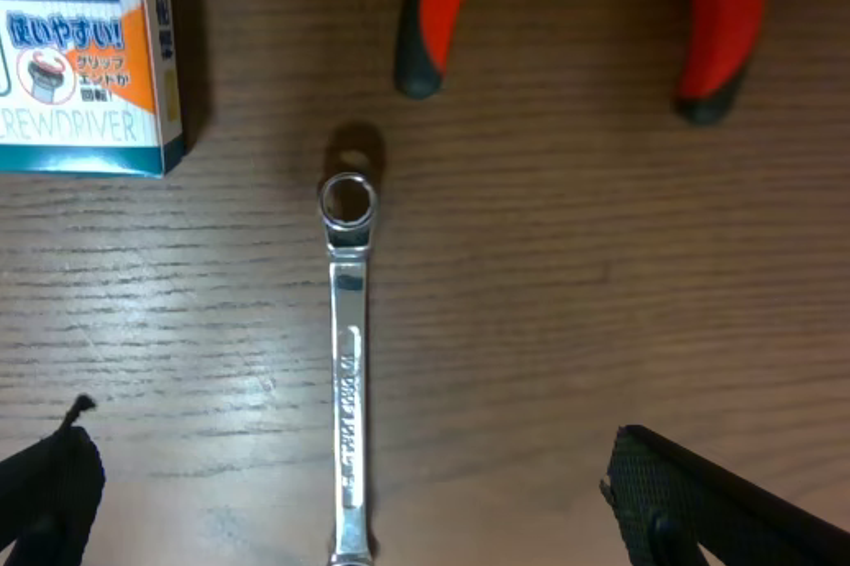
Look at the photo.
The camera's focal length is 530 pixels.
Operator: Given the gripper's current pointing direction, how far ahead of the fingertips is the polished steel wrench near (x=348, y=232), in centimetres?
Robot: 6.0
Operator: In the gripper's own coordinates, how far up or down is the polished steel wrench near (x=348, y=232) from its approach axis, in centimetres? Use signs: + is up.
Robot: 2.4
